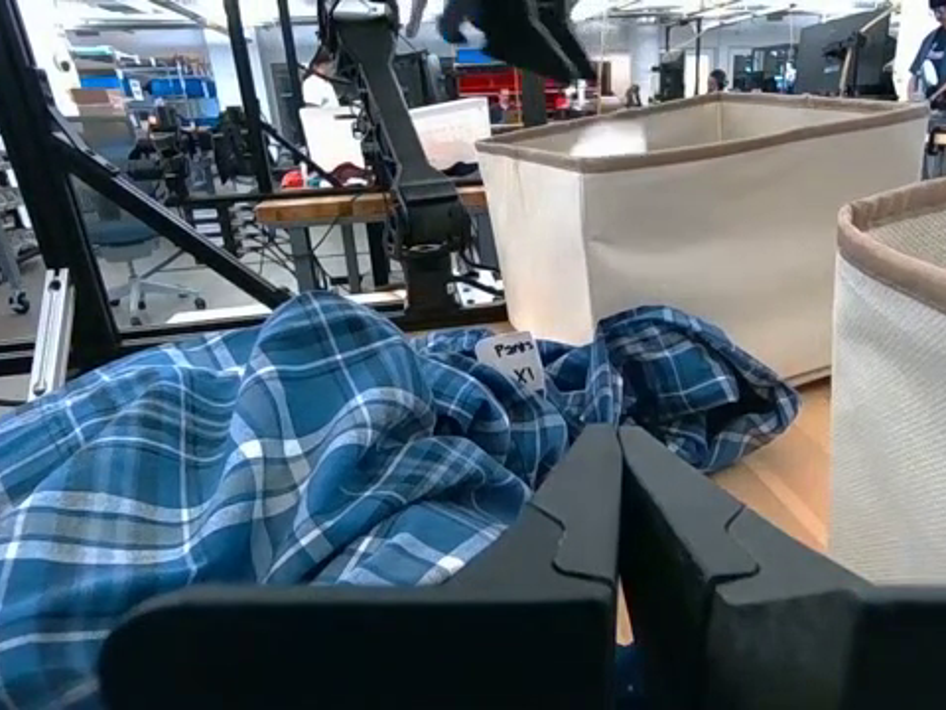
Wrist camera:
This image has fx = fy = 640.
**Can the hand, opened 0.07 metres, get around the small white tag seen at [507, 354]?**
yes

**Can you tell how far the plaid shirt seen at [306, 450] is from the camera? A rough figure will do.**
I'd estimate 0.21 metres.

